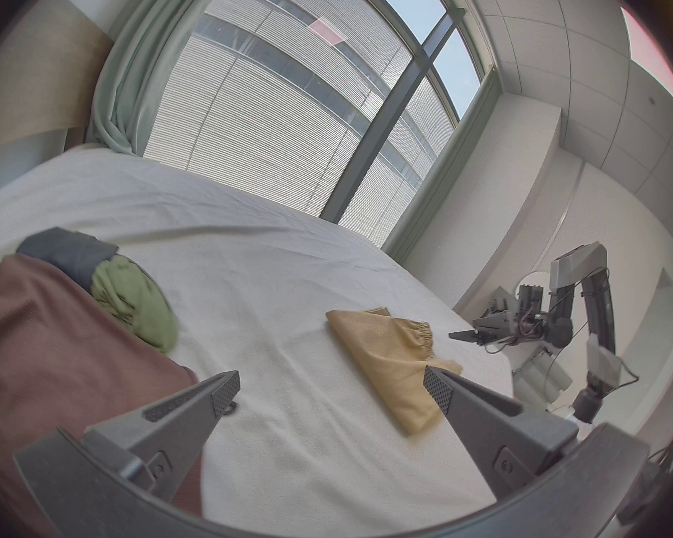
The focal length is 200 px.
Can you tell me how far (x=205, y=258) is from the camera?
1.073 feet

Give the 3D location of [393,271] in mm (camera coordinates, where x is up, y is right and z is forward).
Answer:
(-12, 322, 1103)

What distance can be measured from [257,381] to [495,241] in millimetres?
2220

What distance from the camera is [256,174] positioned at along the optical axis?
1.111m

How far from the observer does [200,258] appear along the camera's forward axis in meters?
0.320

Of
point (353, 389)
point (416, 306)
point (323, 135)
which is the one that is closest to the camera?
point (353, 389)

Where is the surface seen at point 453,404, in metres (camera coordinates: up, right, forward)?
(-0.055, 0.048, 0.064)

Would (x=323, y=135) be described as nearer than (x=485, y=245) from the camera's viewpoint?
Yes

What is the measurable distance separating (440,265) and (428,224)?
470mm

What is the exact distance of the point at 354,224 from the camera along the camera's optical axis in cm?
172.7

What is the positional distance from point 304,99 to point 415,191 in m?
1.377

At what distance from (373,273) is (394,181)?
121.2cm

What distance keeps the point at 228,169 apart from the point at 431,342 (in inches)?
49.96

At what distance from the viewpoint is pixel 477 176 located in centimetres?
175.2

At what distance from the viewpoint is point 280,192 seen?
1.281 metres

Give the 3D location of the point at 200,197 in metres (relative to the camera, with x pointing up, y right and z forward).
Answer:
(0.245, -0.456, 0.562)

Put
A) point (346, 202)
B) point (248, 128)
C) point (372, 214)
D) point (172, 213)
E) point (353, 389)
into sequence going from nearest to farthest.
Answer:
point (353, 389), point (172, 213), point (248, 128), point (346, 202), point (372, 214)

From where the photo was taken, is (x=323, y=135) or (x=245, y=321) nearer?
(x=245, y=321)

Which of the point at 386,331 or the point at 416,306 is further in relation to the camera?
the point at 416,306

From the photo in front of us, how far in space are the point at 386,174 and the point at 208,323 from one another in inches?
67.92

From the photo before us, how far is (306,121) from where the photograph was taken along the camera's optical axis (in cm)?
106.8

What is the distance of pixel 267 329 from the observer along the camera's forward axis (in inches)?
10.95

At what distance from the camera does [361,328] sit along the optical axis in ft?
1.114
